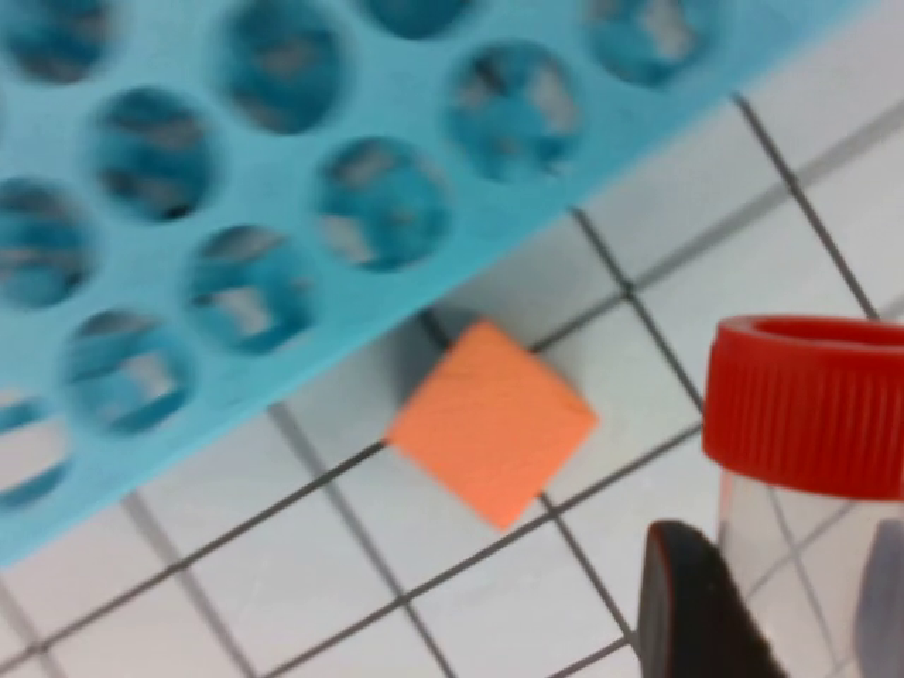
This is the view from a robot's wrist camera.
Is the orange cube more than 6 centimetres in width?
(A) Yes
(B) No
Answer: (B)
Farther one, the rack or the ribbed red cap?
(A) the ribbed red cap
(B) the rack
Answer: (B)
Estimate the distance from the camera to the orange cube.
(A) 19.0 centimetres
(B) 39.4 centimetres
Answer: (A)
